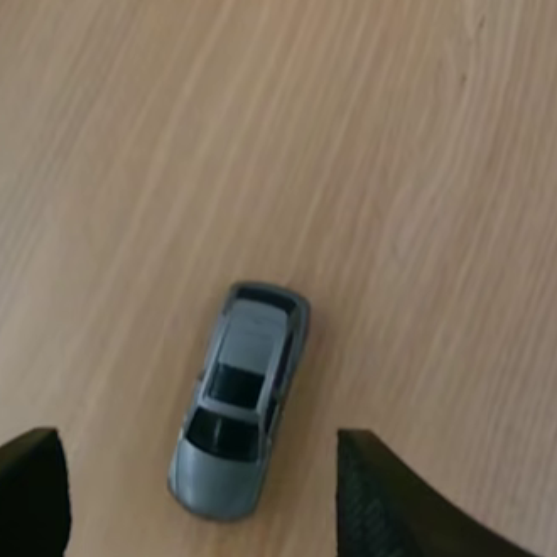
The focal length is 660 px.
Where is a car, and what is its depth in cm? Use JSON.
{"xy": [238, 399], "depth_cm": 17.9}
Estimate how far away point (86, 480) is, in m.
0.193
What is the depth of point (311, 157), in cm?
21.5
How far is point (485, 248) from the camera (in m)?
0.207
